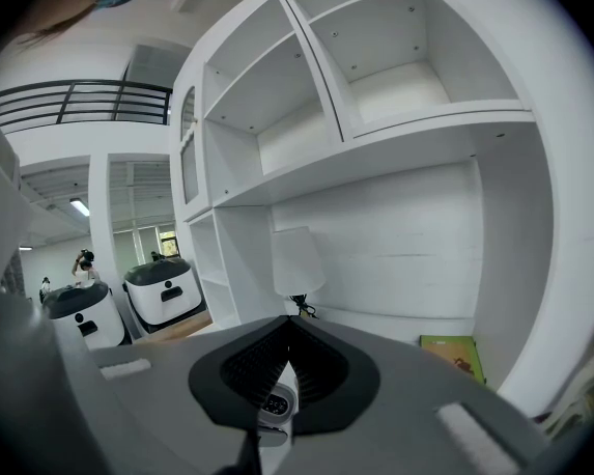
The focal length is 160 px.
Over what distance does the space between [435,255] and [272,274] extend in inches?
21.60

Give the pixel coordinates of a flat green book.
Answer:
[451,351]

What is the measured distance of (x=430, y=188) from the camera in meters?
0.321

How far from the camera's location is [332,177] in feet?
1.169

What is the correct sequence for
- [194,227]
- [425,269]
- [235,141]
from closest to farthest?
1. [425,269]
2. [235,141]
3. [194,227]

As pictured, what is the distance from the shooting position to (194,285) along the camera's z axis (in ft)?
3.563

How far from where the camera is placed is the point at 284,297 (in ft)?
2.125

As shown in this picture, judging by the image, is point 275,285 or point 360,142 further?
point 275,285

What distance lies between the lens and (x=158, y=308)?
2.620ft

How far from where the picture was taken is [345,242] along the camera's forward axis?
1.581 feet

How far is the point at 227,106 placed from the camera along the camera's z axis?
387 mm

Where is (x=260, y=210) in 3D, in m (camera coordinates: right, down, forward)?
(-0.139, -0.106, 0.589)

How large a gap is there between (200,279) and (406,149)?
800mm

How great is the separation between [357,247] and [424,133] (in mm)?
357

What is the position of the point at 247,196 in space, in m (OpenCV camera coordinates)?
(-0.129, -0.107, 0.392)

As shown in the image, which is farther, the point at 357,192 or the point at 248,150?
the point at 248,150

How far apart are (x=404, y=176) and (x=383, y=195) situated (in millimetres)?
77

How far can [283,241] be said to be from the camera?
0.407 m
